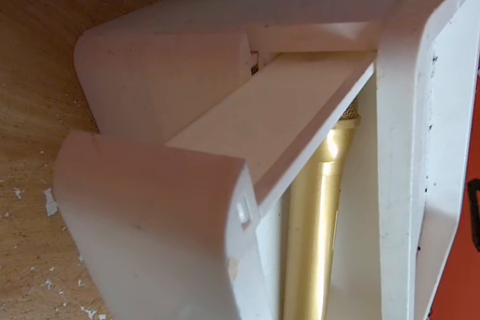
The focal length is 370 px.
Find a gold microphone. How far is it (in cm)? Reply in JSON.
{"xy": [317, 183], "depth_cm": 24.2}
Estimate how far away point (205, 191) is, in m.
0.098
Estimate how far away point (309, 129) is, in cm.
14.2
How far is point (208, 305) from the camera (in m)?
0.110
